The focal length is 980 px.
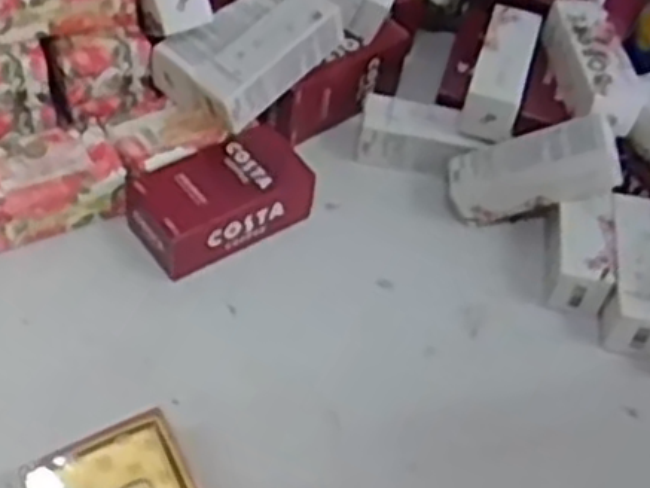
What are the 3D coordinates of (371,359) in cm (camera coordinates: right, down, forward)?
(2.7, 6.8, 58.4)

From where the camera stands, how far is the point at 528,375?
587mm

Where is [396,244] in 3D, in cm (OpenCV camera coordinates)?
(4.6, 0.1, 64.3)

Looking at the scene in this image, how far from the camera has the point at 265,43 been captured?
620mm

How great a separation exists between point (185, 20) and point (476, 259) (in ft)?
0.797

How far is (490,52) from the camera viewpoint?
67.1cm

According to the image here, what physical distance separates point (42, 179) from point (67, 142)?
3.5 cm

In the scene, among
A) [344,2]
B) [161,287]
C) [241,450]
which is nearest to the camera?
[241,450]

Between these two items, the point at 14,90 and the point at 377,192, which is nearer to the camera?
the point at 14,90

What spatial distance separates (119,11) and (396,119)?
195 mm

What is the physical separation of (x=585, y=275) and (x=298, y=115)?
0.720ft

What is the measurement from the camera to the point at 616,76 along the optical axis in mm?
646

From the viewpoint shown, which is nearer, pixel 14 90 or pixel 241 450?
pixel 241 450

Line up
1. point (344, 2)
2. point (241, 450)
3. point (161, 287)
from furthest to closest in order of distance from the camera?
point (344, 2)
point (161, 287)
point (241, 450)

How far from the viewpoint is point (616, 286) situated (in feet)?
1.975

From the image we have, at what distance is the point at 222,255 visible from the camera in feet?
1.996

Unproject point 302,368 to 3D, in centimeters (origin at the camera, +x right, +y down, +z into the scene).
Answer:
(-1.3, 7.3, 57.4)

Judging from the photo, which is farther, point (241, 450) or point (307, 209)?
point (307, 209)

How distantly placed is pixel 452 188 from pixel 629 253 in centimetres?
11.8

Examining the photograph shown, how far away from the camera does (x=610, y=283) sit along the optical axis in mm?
603

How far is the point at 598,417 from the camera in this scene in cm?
57.1

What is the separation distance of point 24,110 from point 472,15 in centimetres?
32.7

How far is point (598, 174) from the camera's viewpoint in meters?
0.620
